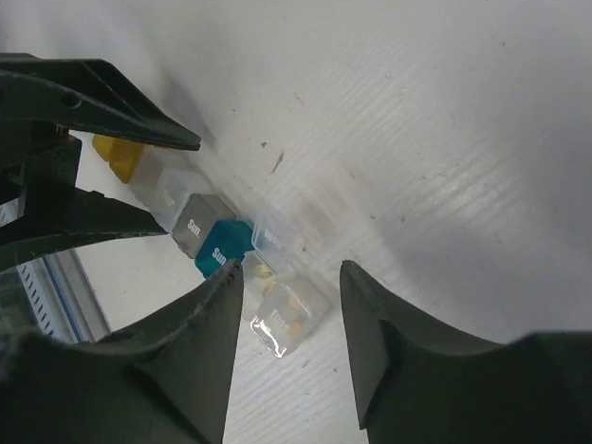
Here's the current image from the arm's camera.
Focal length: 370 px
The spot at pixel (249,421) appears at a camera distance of 25.6 cm.
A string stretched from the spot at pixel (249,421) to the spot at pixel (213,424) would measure 17.8 cm.
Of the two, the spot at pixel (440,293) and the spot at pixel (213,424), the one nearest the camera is the spot at pixel (213,424).
